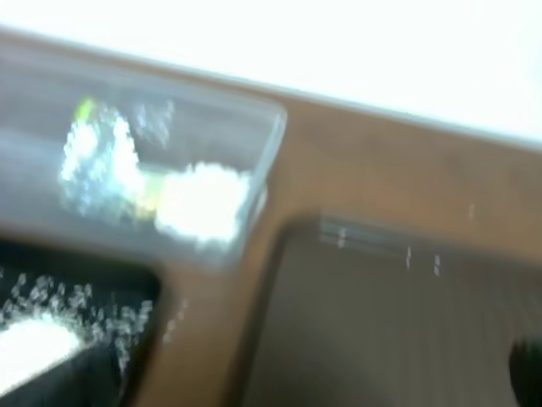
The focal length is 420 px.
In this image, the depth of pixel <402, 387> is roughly 0.290 m.
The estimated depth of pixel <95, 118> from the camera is 0.403 m.
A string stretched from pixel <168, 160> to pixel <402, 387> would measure 0.318 m.
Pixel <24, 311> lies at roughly 0.312 m from the camera.
